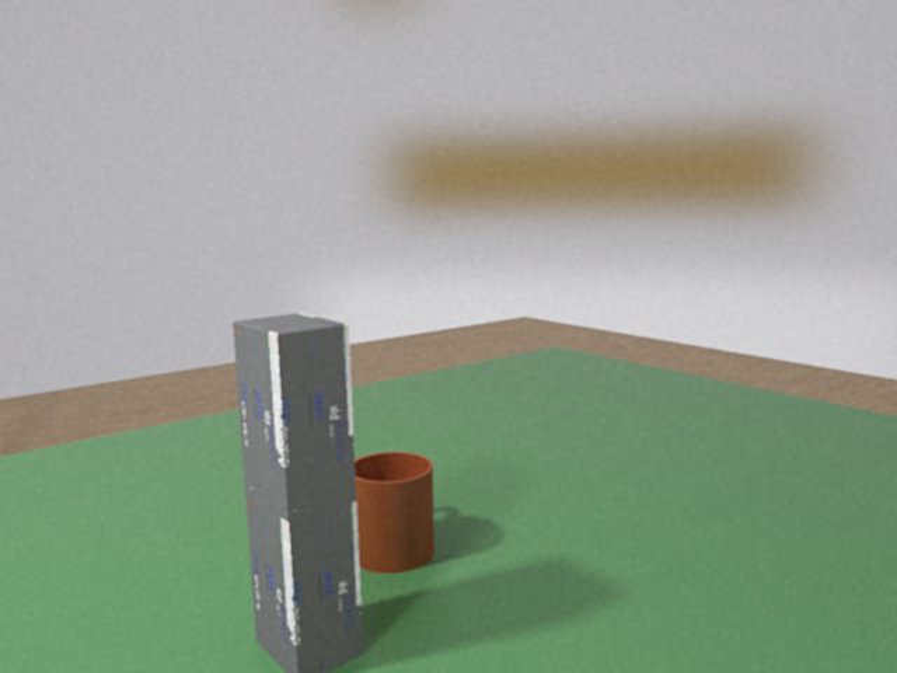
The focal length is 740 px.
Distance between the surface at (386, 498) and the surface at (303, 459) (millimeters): 171
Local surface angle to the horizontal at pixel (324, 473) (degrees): 90
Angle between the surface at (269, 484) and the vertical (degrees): 0
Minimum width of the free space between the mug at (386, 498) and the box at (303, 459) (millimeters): 78
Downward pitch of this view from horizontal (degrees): 11
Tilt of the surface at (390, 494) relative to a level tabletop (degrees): 90
